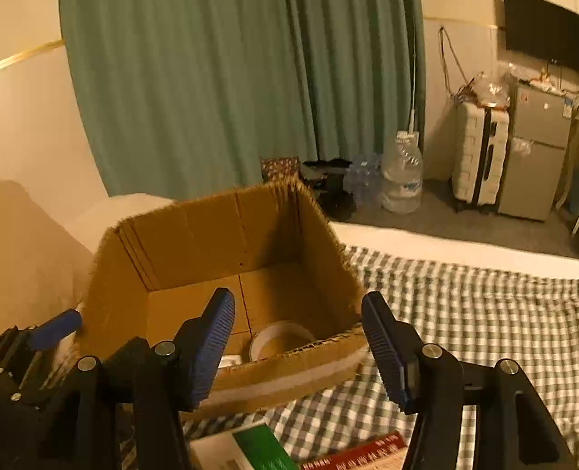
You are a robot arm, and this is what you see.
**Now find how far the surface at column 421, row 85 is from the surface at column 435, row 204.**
about 0.79 meters

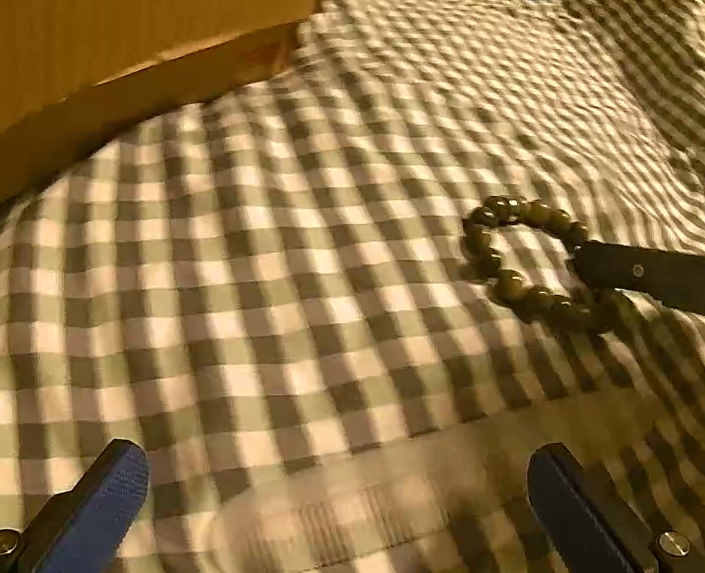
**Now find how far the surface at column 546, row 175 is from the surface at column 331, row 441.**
about 0.18 meters

